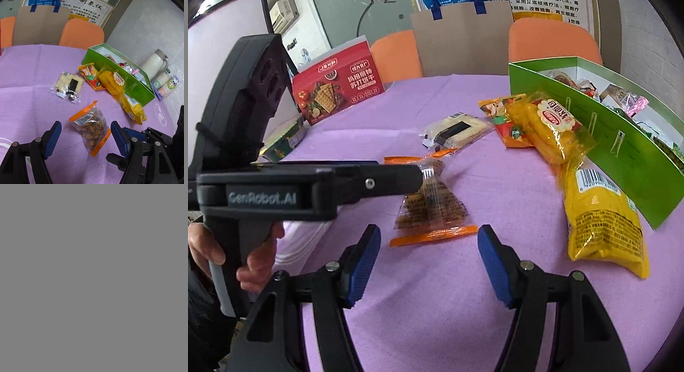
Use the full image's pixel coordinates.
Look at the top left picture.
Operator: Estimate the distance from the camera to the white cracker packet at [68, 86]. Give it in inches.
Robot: The white cracker packet at [68, 86] sits about 7.1 inches away.
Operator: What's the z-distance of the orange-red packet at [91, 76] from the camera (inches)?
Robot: Approximately 9.0 inches.
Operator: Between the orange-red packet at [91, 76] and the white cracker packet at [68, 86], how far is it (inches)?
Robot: Just about 2.9 inches.
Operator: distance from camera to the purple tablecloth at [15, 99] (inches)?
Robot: 4.7 inches from the camera.
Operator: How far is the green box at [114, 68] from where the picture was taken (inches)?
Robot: Somewhere near 10.0 inches.
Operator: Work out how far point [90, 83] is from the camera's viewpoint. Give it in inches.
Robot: I'd say 9.1 inches.
